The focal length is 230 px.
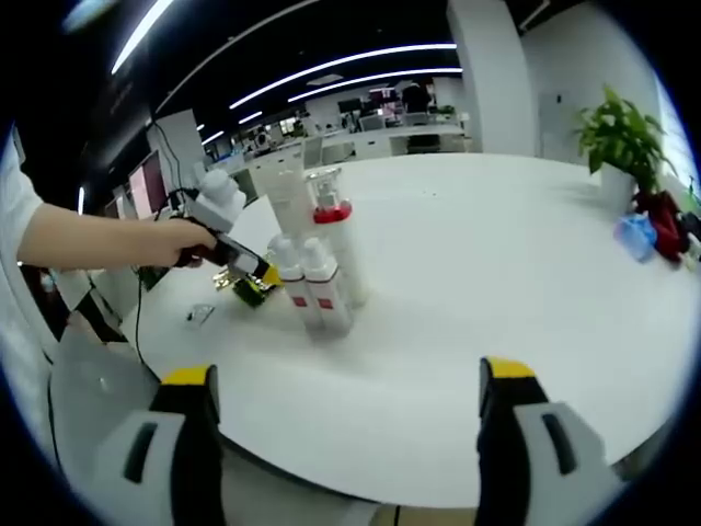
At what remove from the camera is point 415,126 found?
3014 mm

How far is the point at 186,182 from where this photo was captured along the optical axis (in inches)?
126.75

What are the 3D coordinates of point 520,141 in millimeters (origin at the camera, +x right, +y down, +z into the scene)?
(1954, -1367, 1790)

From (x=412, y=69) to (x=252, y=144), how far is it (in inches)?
163.24

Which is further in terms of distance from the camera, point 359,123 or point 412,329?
point 359,123

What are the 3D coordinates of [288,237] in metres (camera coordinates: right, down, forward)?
(-0.060, -0.025, 0.223)

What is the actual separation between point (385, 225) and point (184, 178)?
433.8 centimetres

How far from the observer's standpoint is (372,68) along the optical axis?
148.32 inches

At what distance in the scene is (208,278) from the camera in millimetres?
444

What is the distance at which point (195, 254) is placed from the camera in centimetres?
27.3

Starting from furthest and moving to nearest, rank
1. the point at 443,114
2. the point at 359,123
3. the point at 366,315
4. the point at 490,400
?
the point at 443,114, the point at 359,123, the point at 366,315, the point at 490,400

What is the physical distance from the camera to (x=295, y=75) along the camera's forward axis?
11.558ft

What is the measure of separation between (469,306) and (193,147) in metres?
4.899

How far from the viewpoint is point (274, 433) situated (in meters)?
0.167

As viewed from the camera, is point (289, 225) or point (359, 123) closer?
point (289, 225)

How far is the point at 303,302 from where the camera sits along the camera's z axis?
241 mm

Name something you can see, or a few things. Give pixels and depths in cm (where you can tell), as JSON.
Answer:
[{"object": "plant", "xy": [619, 137]}, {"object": "bottles", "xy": [317, 279], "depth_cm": 21.5}]

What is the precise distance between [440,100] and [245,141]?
473.1cm
